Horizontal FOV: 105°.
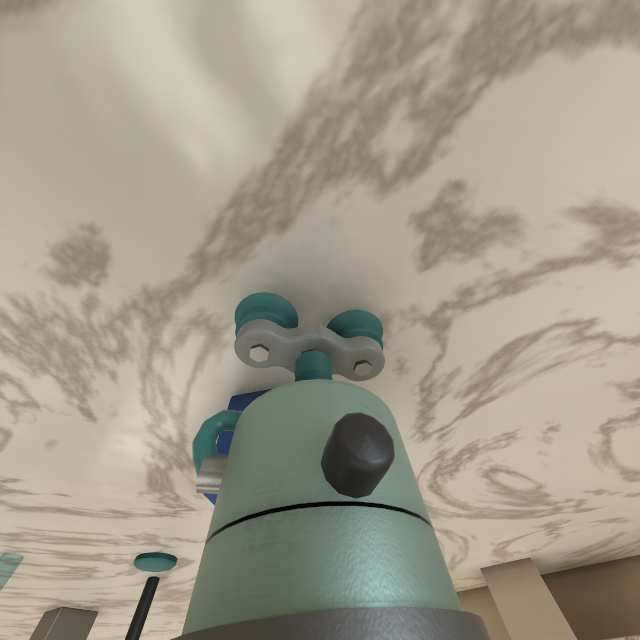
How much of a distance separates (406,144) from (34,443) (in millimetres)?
360

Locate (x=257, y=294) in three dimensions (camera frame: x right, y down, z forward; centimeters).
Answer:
(-3.0, -1.2, 12.0)

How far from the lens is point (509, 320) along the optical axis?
17.2cm

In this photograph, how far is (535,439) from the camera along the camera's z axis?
0.258m

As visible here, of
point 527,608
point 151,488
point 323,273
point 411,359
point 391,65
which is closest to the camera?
point 391,65

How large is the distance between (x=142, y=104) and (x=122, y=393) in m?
0.187

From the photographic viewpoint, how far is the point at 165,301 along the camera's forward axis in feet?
0.491

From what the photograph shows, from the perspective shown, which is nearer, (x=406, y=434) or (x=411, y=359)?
(x=411, y=359)

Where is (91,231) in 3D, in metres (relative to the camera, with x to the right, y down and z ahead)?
(-0.117, -0.045, 0.126)

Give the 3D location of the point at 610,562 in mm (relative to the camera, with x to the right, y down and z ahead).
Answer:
(642, 536, 545)

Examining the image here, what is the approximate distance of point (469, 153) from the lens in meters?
0.117

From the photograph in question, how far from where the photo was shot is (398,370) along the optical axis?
0.192 metres

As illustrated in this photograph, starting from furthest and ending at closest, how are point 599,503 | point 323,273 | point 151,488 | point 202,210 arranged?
point 599,503
point 151,488
point 323,273
point 202,210

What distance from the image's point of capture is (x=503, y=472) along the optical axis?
0.963 feet

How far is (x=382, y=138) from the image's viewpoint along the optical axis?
0.368 feet

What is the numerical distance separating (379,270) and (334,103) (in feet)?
0.265

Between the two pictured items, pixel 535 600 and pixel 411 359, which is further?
pixel 535 600

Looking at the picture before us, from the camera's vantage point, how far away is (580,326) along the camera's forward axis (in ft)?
0.586

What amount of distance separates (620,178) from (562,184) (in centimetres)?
3.0

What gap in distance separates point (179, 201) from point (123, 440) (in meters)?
0.220

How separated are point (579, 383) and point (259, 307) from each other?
27.7 cm

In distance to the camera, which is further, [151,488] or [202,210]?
[151,488]

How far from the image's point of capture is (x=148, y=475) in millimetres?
254
